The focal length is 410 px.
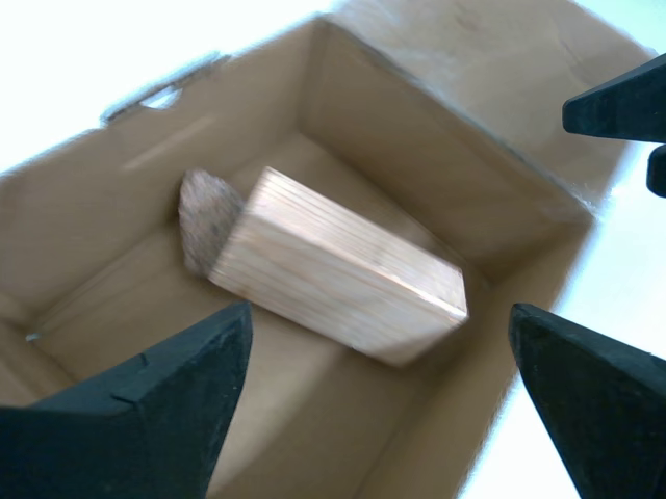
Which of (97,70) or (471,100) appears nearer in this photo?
(471,100)

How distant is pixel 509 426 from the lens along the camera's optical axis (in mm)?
270

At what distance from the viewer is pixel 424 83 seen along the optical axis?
0.768ft

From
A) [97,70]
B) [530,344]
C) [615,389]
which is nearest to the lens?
[615,389]

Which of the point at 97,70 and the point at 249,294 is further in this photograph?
the point at 97,70

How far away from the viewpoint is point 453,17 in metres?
0.23

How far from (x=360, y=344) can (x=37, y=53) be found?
31.4cm

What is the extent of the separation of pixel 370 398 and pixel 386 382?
1.4 cm

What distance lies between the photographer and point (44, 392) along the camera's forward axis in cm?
17.2

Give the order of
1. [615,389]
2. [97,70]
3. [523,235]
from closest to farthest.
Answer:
[615,389] → [523,235] → [97,70]

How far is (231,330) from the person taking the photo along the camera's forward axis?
0.299ft

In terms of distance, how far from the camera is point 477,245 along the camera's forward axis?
0.986 ft

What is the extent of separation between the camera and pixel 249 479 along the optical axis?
21.4 cm

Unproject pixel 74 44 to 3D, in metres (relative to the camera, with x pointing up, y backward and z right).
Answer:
(0.160, -0.316, -0.204)

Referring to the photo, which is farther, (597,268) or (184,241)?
(597,268)

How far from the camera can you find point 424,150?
273 mm

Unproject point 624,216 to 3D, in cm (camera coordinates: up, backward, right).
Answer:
(3.3, -38.1, 26.1)

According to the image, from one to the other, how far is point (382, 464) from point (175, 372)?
196 millimetres

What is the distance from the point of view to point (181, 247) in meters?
0.26

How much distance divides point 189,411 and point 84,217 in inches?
6.81

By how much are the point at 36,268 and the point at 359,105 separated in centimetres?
20.1

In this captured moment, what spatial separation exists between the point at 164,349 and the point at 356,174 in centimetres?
26.0

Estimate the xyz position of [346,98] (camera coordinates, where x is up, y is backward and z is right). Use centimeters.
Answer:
(10.1, -27.0, 0.3)
